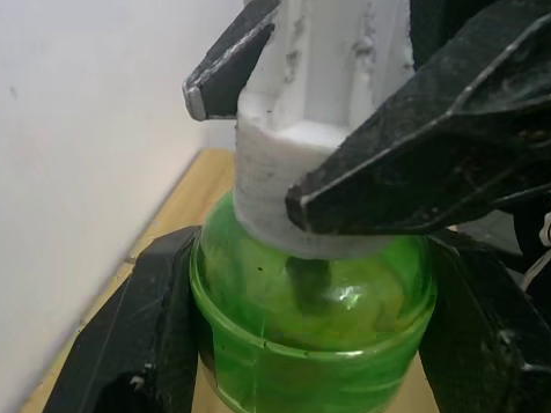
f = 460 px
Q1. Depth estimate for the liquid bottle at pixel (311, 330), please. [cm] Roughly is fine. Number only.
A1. 6

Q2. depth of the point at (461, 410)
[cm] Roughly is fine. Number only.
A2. 7

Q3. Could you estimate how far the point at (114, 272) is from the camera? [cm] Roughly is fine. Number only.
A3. 40

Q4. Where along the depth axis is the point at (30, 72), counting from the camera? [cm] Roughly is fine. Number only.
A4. 27

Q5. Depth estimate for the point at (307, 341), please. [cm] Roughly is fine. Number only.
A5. 6

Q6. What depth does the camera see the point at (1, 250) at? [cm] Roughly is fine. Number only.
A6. 26

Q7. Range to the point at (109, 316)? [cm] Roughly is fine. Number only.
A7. 6

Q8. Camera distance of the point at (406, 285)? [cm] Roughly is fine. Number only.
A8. 7

